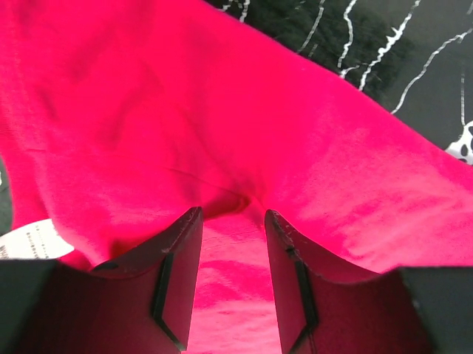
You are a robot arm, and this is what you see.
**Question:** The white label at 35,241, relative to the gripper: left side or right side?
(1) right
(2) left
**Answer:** (2) left

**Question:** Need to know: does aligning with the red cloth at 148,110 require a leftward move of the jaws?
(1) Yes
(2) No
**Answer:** (1) Yes

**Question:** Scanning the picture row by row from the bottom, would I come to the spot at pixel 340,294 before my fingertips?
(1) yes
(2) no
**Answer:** (1) yes

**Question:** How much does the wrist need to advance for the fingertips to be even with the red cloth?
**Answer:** 0.024 metres.

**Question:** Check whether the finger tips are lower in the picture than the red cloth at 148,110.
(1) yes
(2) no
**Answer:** (1) yes

